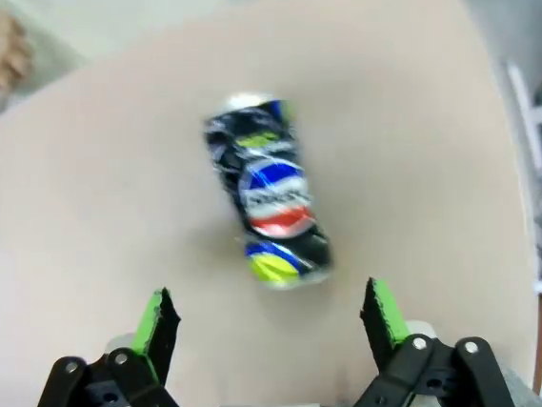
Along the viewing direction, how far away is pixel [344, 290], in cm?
23.0 centimetres
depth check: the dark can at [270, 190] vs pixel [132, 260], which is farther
pixel [132, 260]
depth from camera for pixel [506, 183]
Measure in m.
0.230 metres
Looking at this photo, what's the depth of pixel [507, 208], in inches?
9.1 inches
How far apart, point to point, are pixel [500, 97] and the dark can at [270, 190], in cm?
20.5 centimetres
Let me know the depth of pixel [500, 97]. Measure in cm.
22.7 centimetres
